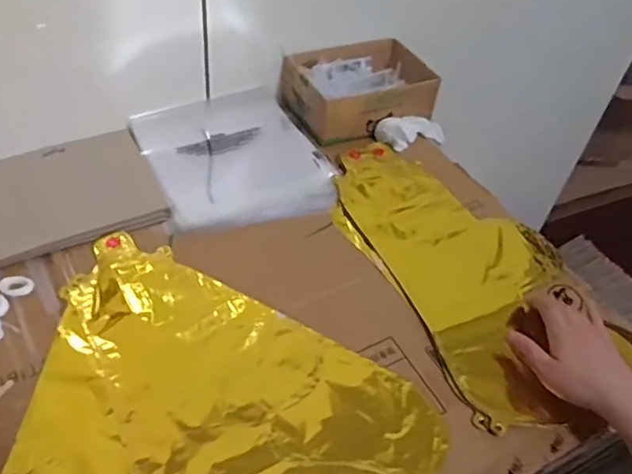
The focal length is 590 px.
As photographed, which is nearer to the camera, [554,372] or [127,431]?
[127,431]

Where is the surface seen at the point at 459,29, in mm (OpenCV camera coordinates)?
(338, -491, 1409)

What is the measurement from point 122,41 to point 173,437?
47.1 centimetres

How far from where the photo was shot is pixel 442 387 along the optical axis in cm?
56.8

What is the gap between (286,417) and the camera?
0.527m

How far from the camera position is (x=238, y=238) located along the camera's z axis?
693mm

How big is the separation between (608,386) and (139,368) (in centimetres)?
42.5

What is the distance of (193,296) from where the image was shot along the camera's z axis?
23.71 inches

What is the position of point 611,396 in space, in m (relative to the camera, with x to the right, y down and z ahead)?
(0.260, 0.141, 0.524)

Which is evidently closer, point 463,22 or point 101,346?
point 101,346

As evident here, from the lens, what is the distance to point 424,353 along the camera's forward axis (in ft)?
1.951

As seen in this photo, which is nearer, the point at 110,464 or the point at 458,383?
the point at 110,464

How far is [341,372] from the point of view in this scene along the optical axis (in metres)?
0.563

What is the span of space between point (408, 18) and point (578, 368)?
105.5 cm

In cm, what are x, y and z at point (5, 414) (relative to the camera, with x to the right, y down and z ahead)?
(-26.9, 15.4, 49.9)

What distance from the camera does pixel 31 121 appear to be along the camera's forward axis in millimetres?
695

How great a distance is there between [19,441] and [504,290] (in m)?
0.517

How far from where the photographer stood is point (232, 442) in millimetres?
503

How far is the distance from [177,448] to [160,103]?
46.6cm

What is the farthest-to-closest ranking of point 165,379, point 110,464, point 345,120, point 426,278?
1. point 345,120
2. point 426,278
3. point 165,379
4. point 110,464

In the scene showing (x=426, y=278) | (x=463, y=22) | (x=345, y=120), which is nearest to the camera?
(x=426, y=278)

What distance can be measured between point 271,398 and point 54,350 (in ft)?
0.685

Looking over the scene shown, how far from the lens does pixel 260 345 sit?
0.567m
